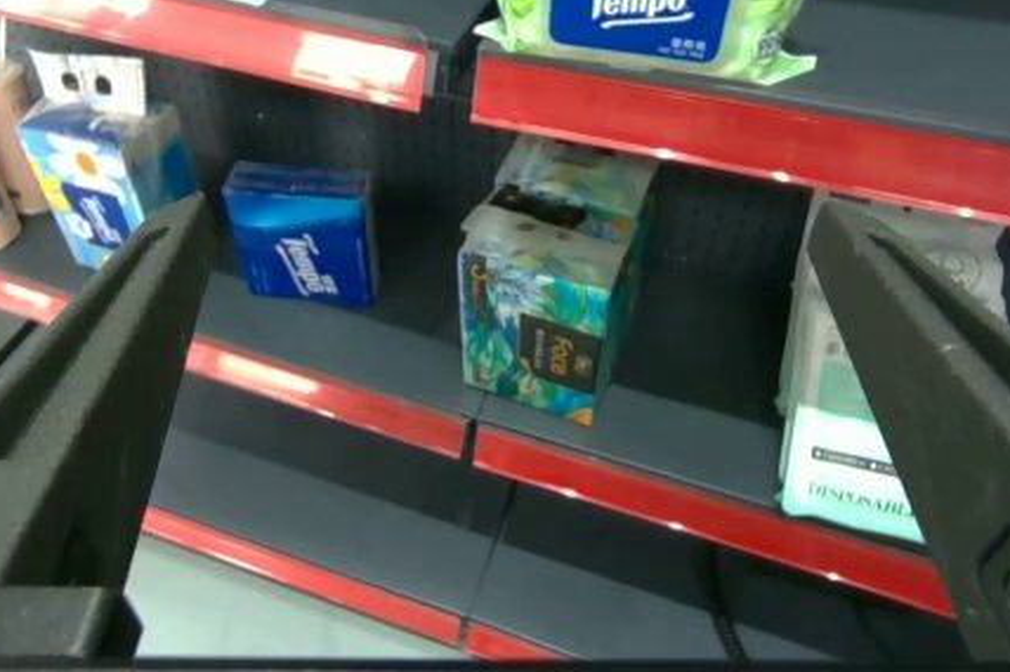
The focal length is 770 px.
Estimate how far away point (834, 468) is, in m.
0.644
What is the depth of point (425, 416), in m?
0.753
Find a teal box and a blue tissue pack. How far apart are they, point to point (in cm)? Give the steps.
Teal box: pixel (112, 161), depth ≈ 77.8 cm
Blue tissue pack: pixel (300, 208), depth ≈ 77.4 cm
Gap in the image plane ≈ 19.8 cm
Depth gap = 77.8 - 77.4 = 0.4 cm
Total distance = √(gap in the image plane² + depth gap²) = √(19.8² + 0.4²) = 19.8 cm
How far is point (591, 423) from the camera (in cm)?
72.8
